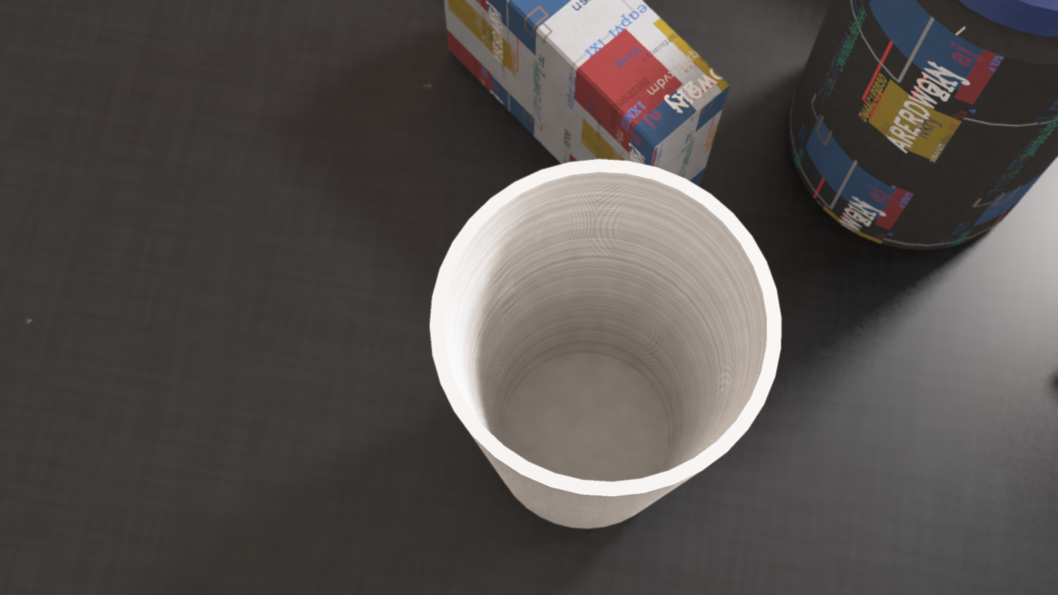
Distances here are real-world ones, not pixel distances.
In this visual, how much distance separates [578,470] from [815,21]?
161 mm

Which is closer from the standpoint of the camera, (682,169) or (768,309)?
(768,309)

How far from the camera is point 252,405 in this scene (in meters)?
0.44

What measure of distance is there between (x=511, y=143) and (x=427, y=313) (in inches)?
2.33

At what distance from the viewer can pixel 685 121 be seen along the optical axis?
15.56 inches

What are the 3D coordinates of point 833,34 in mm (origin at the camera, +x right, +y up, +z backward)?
(78, 68, -398)

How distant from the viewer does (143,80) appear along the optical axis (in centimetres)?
47.4

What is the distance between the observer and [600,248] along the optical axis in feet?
1.25

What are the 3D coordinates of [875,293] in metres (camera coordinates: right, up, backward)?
(0.102, 0.001, -0.455)

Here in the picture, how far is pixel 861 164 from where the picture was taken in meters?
0.42

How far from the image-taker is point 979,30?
337 mm

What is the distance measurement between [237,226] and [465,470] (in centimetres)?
10.0

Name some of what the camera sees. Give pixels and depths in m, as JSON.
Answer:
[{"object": "cup", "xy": [604, 336], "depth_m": 0.432}]

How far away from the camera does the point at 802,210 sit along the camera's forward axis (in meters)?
0.46

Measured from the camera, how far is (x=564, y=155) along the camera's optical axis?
1.502 feet

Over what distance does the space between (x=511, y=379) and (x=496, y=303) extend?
5.6 centimetres

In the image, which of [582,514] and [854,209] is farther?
[854,209]

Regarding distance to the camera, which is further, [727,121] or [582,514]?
[727,121]
